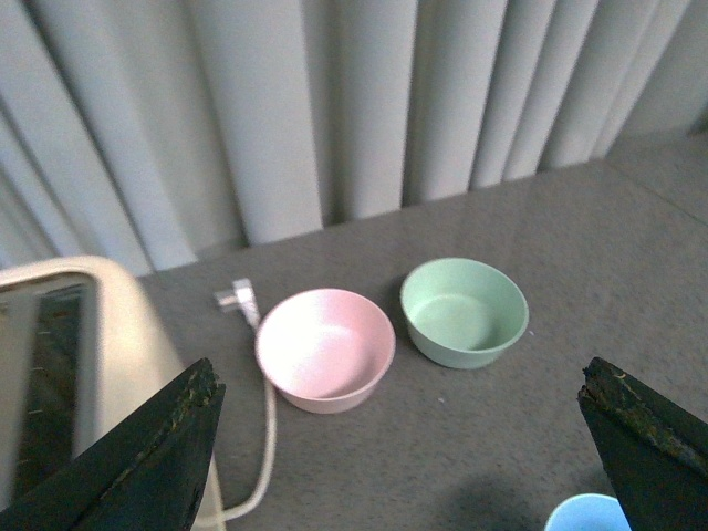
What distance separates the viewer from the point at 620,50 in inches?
22.12

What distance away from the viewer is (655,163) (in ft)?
2.36

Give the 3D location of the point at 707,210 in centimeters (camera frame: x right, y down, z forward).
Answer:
(50.1, -8.7, 62.0)

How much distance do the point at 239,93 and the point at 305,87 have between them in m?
0.07

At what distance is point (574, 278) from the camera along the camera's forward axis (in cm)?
51.6

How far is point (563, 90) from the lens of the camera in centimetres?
58.1

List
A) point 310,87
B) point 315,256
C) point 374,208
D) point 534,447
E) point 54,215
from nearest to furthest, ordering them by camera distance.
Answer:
point 534,447 < point 54,215 < point 310,87 < point 315,256 < point 374,208

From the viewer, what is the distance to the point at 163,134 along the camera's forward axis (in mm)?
429

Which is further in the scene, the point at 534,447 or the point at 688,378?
the point at 688,378

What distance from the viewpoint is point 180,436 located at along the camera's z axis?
80 millimetres

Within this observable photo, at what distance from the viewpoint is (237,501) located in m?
0.33

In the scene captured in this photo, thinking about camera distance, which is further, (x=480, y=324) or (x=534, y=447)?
(x=480, y=324)

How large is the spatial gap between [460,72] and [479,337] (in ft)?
0.95

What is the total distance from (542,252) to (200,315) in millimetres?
411

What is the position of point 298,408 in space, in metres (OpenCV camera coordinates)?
(-0.049, 0.119, 0.385)

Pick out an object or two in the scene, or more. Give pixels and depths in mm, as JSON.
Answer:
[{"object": "plug", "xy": [236, 297], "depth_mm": 459}]

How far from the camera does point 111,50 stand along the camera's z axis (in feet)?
1.14

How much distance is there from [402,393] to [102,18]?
0.39 m
